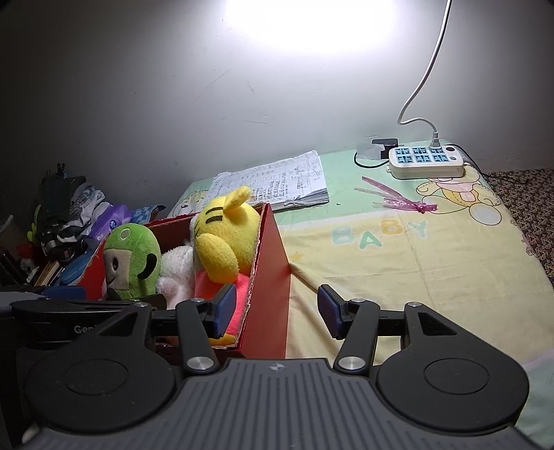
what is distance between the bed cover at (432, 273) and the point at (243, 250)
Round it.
0.26 metres
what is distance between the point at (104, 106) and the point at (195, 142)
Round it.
0.35 metres
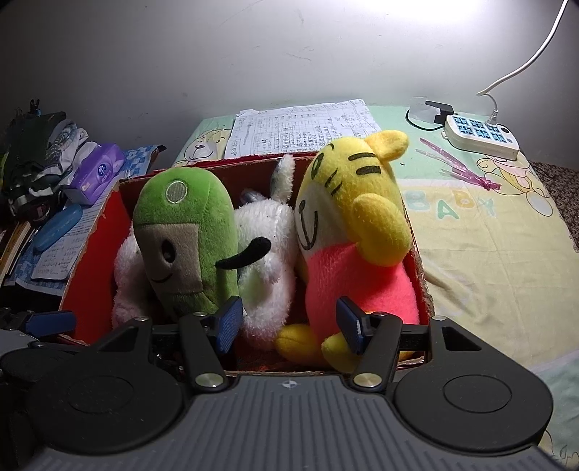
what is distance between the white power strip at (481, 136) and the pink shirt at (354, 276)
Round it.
0.48 metres
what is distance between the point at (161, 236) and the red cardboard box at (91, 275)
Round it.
0.14 metres
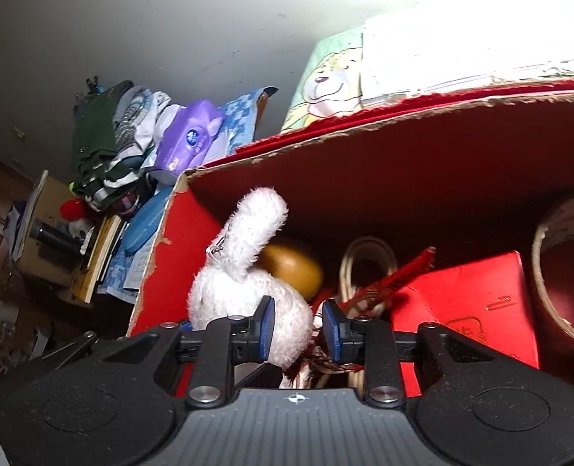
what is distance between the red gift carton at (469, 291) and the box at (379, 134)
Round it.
0.09 metres
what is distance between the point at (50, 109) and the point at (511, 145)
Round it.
1.30 metres
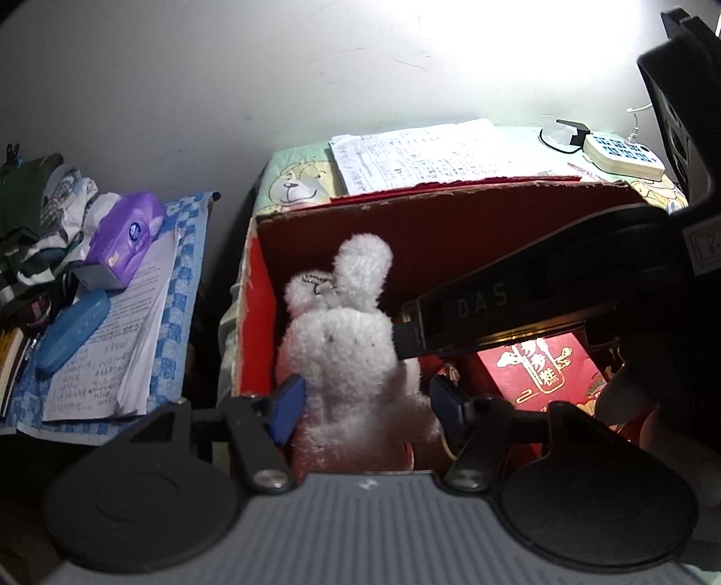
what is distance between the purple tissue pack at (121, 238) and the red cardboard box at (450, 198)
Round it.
0.42 metres
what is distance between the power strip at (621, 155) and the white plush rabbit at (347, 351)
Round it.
0.59 metres
